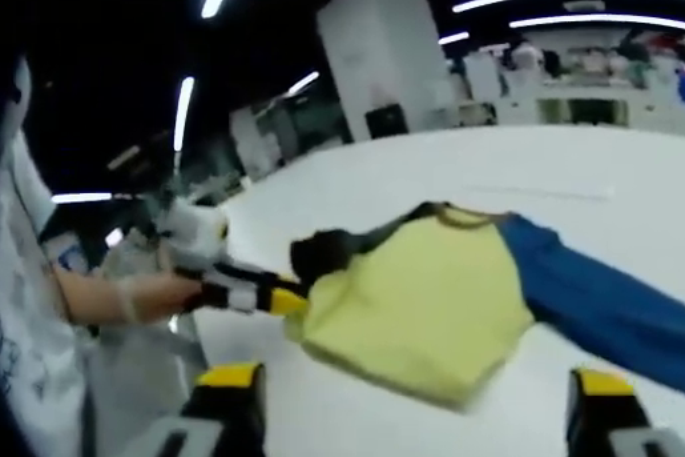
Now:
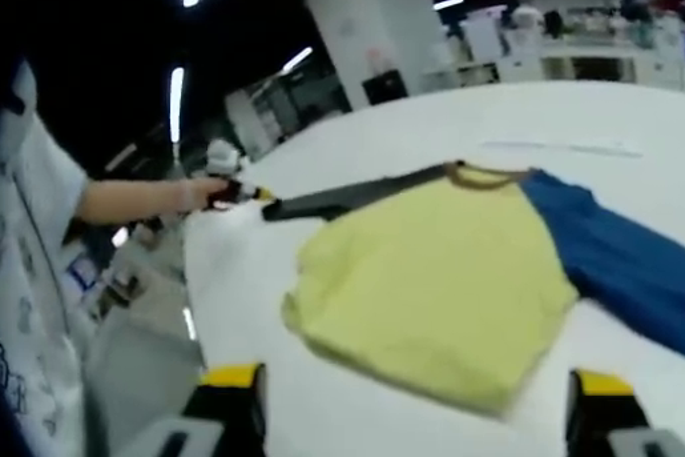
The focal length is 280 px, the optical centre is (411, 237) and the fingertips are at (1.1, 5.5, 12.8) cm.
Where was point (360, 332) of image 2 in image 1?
[353, 341]
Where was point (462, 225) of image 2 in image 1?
[443, 259]
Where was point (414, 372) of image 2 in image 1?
[395, 373]
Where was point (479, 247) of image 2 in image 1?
[455, 277]
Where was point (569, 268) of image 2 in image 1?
[529, 297]
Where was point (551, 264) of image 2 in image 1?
[514, 293]
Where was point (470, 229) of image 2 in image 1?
[449, 262]
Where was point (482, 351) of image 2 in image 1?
[450, 358]
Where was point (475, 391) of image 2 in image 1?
[444, 389]
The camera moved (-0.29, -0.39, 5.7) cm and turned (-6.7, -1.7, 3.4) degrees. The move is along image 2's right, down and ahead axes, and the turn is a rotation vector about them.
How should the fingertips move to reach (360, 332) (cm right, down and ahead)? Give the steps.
In image 1: (353, 341)
Lens distortion: too large to triangulate
Depth by eye ≈ 23.3 cm
Right of the camera ≈ -4.5 cm
Down from the camera ≈ 8.3 cm
Offset = (right, down, depth) - fingertips = (-4.5, 8.3, 23.3) - (1.1, 5.5, 12.8) = (-5.6, 2.8, 10.5) cm
Is that point where the fingertips would close? no
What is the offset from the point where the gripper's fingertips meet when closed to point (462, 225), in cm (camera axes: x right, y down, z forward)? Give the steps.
In image 1: (443, 259)
Lens distortion: small
Corrected for the turn = (443, 259) rotated by (6.7, 1.7, -3.4) degrees = (452, 224)
Parallax in x = 452 - 462 = -10 px
Pixels from centre = 452 - 411 = 41 px
Depth = (focal length * move right - pixels from centre * move ahead) / parallax = (280 * (-0.29) - 41 * 5.7) / (-10) = (-81.2 - 233.7) / (-10) = -314.9 / (-10) = 31.5 cm
Right of the camera = (x - centre x) * depth / focal length = (462 - 411) * 31.5 / 280 = 5.7 cm
Down from the camera = (y - centre y) * depth / focal length = (225 - 237) * 31.5 / 280 = -1.4 cm
Offset = (right, down, depth) - fingertips = (5.7, -1.4, 31.5) - (1.1, 5.5, 12.8) = (4.6, -6.9, 18.7) cm
Is that point where the fingertips would close? no
